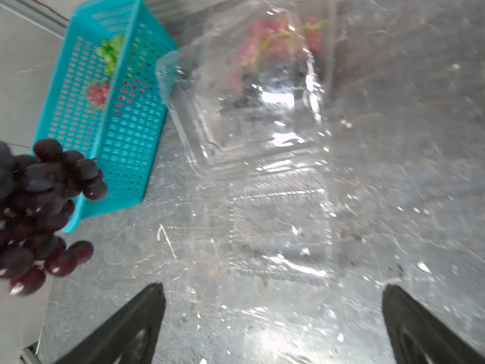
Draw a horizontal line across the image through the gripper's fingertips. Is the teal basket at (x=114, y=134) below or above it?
Above.

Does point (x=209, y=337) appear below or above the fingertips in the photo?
Below.

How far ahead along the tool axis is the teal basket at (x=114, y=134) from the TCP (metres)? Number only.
0.249

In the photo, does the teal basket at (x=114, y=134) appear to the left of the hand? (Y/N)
Y.

